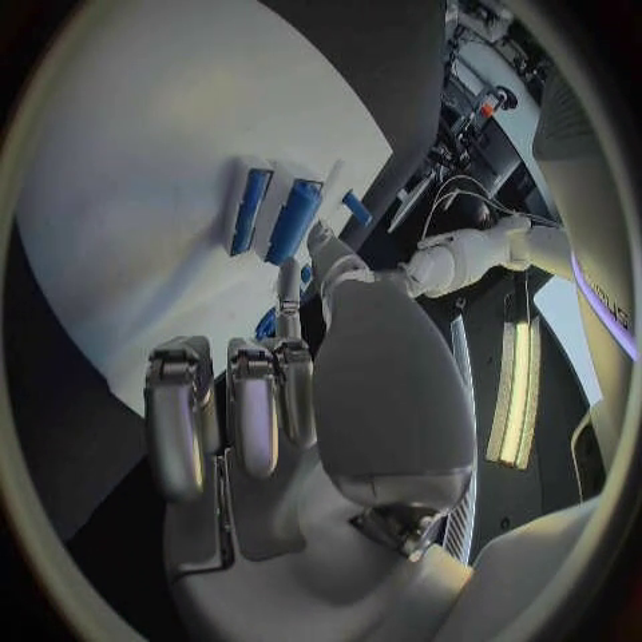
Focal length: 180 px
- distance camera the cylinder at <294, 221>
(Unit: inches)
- 5.0 inches.
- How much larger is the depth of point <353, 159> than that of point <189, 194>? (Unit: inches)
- 4.0 inches.
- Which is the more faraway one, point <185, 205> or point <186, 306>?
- Point <186, 306>.
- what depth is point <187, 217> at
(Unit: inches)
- 3.2 inches.
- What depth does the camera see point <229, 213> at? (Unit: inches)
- 4.0 inches.
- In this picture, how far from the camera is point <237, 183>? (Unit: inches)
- 3.5 inches.
